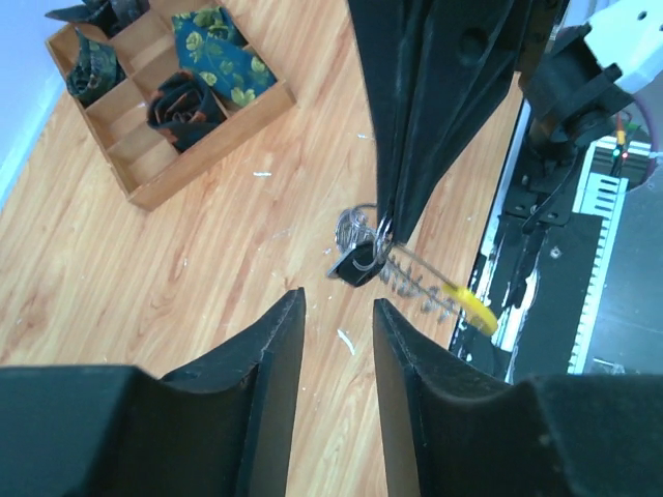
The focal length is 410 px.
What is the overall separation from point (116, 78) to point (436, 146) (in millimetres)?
617

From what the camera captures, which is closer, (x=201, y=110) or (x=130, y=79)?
(x=201, y=110)

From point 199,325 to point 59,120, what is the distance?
43.9cm

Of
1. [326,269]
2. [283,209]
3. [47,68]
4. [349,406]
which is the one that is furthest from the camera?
[47,68]

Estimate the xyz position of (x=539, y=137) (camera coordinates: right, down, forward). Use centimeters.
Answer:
(21.9, -12.5, 43.8)

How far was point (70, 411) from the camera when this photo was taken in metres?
0.032

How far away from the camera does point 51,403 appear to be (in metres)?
0.032

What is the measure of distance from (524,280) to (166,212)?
1.549ft

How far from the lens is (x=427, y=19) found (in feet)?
0.366

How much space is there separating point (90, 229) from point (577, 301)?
64.4 centimetres

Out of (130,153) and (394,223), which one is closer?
(394,223)

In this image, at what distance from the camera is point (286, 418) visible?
0.113 m

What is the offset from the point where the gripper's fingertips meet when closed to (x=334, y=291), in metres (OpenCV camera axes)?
(-0.004, 0.029, 0.339)

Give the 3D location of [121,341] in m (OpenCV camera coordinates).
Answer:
(-0.287, 0.118, 0.533)

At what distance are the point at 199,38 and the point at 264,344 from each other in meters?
0.560

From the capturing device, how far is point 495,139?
19.37 inches

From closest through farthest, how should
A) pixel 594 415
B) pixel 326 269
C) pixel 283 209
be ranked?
pixel 594 415
pixel 326 269
pixel 283 209

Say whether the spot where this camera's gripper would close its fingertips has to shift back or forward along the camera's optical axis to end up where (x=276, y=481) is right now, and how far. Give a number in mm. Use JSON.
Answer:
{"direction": "back", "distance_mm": 52}

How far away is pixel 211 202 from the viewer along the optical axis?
0.555m

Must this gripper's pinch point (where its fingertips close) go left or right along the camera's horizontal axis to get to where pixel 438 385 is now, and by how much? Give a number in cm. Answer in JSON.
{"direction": "right", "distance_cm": 1.8}

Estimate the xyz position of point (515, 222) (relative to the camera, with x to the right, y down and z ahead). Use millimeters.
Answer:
(204, -35, 464)

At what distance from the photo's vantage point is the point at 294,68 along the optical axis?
580 mm

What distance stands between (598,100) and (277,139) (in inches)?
14.79

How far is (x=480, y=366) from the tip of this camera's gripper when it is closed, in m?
0.341

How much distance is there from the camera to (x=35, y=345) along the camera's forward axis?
1.838 ft

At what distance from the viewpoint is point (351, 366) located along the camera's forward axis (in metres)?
0.463

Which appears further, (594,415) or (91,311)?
(91,311)
